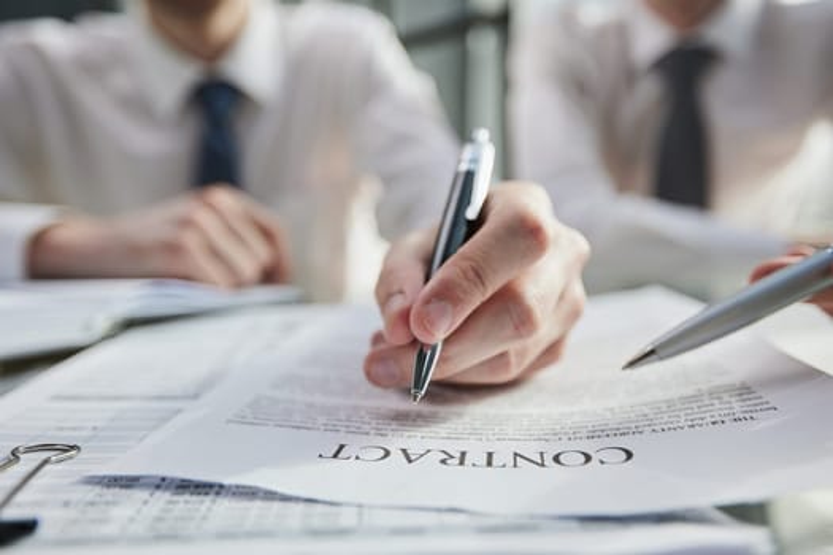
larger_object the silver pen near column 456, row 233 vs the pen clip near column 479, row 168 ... silver pen
